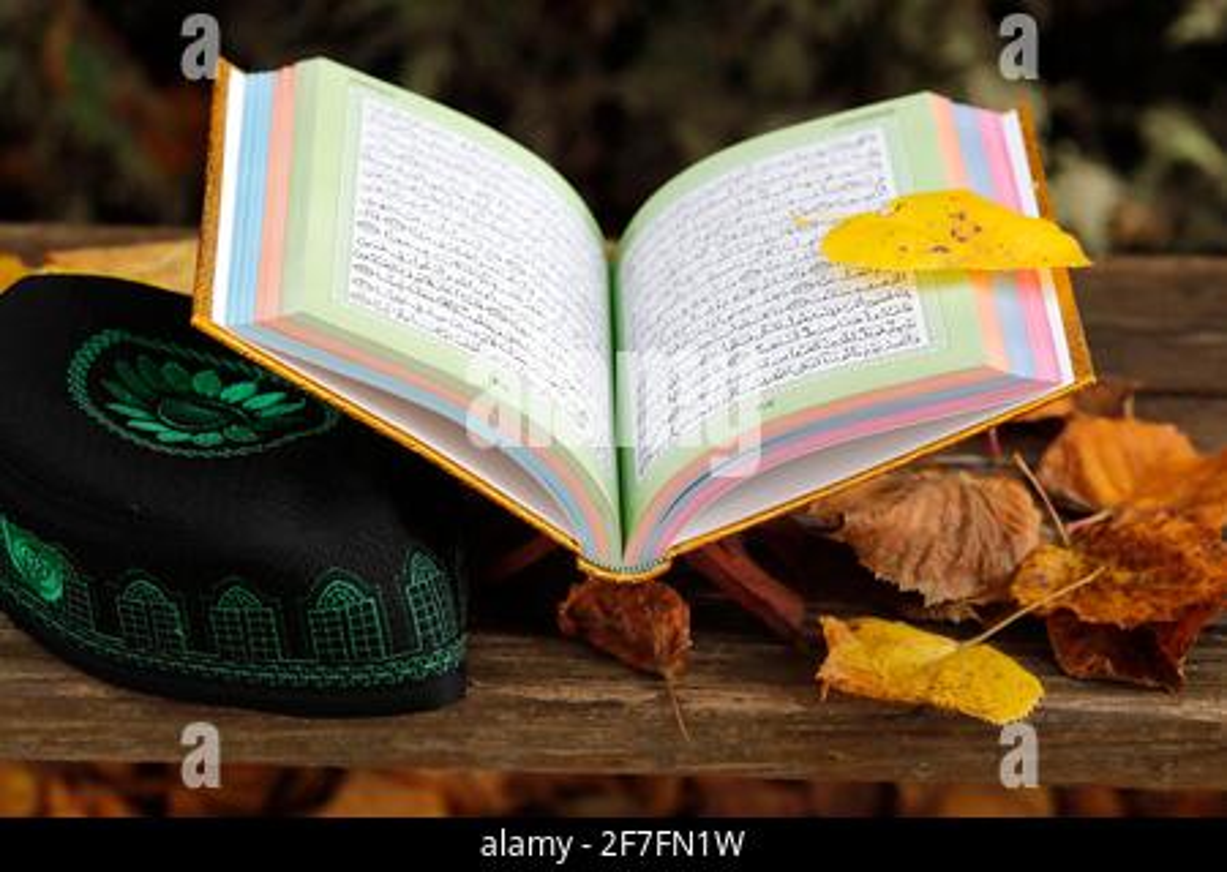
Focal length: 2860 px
depth to pixel 394,331: 71.8 centimetres
dist the leaf on book page at 950,235 to the open quran book at 636,322: 9.5 centimetres
camera depth of the leaf on book page at 950,235: 75.7 centimetres
the green page at 473,262 depth value: 75.8 centimetres
sensor-to-open quran book at 636,322 distance: 80.0 centimetres
distance from camera to pixel 824,658: 76.9 centimetres
pixel 132,589 depth estimate: 73.3 centimetres
depth to pixel 274,85: 79.3 centimetres
